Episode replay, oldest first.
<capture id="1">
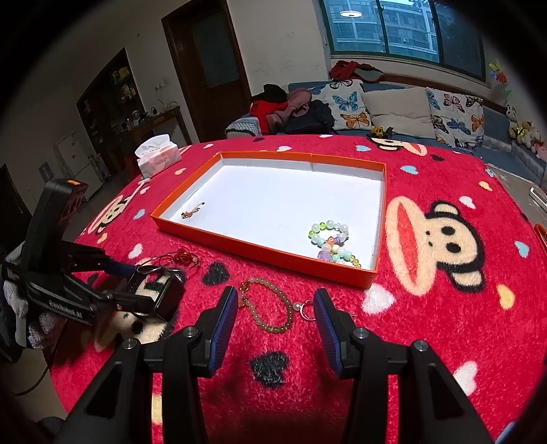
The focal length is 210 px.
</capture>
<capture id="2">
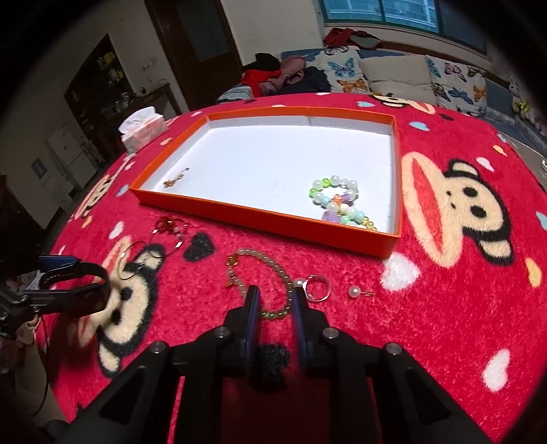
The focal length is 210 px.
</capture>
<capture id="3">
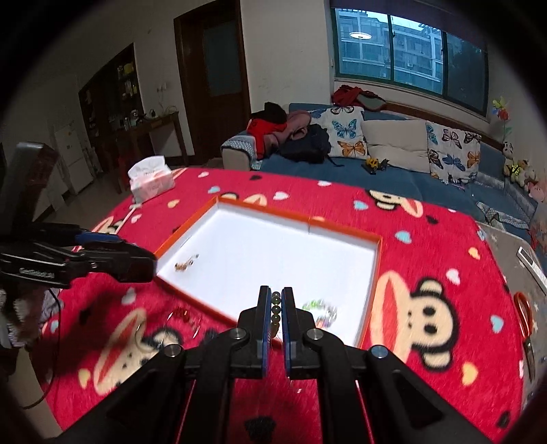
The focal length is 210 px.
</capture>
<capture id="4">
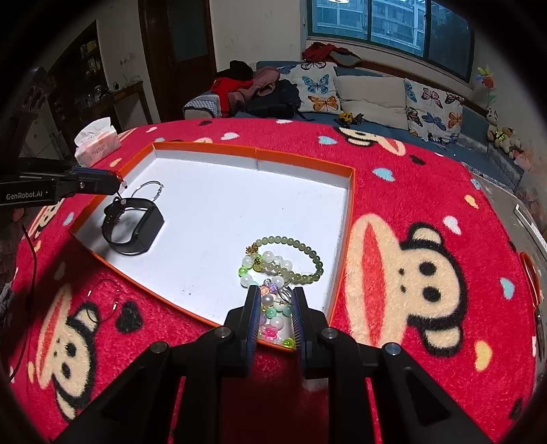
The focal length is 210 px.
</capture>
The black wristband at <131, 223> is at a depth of 0.21 metres.
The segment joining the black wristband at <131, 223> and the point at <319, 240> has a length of 0.21 metres.
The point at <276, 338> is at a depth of 0.13 metres.
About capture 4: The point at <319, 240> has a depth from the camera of 0.19 metres.
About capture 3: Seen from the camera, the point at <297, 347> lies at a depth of 0.07 metres.
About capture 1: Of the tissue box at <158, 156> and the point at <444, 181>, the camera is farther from the tissue box at <158, 156>.
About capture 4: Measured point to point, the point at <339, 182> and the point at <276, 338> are 0.18 metres apart.
